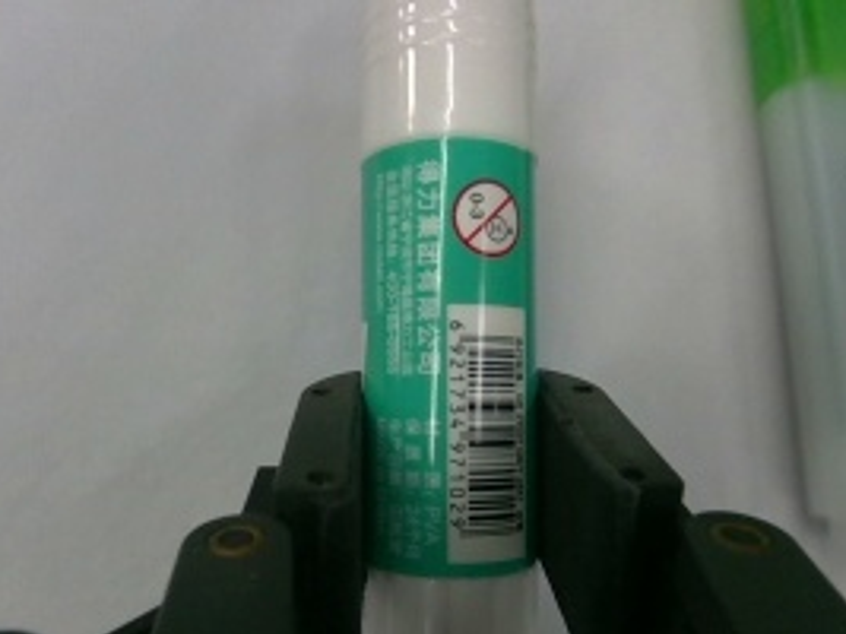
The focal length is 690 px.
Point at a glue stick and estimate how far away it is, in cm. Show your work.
Position in the image: (448, 166)
Edge pixels: (365, 345), (533, 345)
Size in the image = 533 - 365 = 168 px
True size: about 2.0 cm
Distance from the camera = focal length * true size / size in the image = 690 * 2.0 / 168 = 8.2 cm
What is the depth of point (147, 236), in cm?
13.6
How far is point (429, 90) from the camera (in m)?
0.080
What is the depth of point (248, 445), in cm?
13.2
